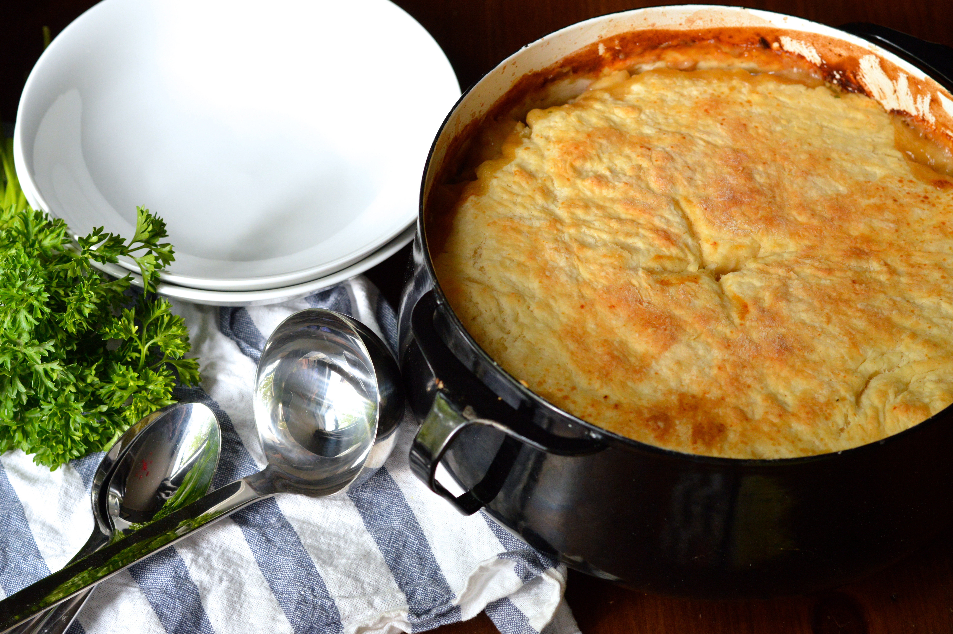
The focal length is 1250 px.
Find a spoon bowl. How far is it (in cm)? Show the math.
Position in the image: (164, 467)
Edge pixels: (112, 540), (212, 411)
Span in the image = sqrt((212 - 112)^2 + (540 - 411)^2) = 163 px
Actual span: about 6.9 cm
Distance = focal length * actual span / span in the image = 1250 * 6.9 / 163 = 52.9 cm
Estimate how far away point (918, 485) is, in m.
0.444
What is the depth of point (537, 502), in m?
0.461
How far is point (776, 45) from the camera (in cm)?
57.4
